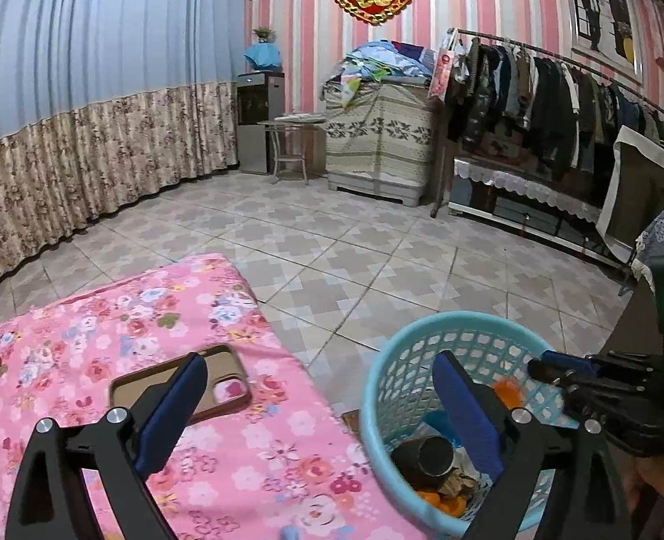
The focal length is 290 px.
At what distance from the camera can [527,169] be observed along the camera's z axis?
176.1cm

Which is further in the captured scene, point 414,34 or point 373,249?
point 414,34

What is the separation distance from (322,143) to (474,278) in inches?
71.49

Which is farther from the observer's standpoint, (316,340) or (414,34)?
(414,34)

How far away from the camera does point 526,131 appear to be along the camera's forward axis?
4.667 ft

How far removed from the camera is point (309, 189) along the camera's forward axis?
2296mm

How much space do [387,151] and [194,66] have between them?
6.377 feet

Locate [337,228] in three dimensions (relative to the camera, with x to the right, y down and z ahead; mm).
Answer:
(34, -244, 1695)

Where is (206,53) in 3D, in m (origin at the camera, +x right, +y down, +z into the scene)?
(-1.148, -2.048, 2.013)

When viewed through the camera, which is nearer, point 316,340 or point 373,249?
point 316,340

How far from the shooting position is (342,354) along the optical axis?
2.985 feet

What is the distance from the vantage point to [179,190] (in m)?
2.330

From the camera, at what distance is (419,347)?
31.0 cm

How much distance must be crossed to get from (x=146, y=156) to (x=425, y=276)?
2.357 m

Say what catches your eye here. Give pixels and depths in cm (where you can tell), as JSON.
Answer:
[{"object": "floral cloth", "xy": [241, 472], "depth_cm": 18.2}, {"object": "pink hanging bag", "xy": [442, 71], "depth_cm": 143.2}, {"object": "clothes rack", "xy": [556, 59]}]

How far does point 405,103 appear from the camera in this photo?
5.500ft

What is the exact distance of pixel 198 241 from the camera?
1.530m

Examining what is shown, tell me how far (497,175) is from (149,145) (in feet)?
8.941
